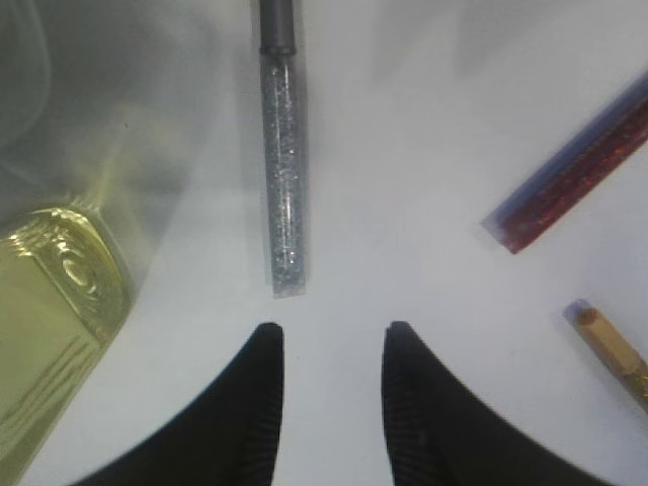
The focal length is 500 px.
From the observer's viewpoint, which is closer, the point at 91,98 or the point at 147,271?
the point at 91,98

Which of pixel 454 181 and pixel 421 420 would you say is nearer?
pixel 421 420

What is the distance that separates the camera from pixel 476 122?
199 millimetres

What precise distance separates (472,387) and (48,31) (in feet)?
0.753

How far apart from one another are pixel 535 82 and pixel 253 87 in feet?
0.359

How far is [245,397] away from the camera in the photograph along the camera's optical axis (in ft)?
0.278

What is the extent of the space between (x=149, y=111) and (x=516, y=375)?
19.8cm

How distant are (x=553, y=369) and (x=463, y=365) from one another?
42 mm

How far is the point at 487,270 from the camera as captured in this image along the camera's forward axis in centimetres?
21.7

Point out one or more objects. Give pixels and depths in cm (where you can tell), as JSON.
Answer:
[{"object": "pen", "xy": [281, 182], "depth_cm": 20.2}, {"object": "bottle", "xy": [51, 315]}]

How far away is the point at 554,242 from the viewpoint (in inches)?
8.47

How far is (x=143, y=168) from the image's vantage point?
19.9cm

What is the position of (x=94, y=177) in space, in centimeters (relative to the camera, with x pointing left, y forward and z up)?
(9.1, 19.9, 1.9)

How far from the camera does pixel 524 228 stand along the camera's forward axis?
205mm

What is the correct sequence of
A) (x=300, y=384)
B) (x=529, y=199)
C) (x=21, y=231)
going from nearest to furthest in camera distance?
(x=21, y=231) → (x=529, y=199) → (x=300, y=384)

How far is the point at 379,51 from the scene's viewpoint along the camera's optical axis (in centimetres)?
19.0

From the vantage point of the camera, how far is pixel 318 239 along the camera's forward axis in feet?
0.689

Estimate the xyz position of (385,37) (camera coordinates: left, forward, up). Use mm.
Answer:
(-23, 189, 71)
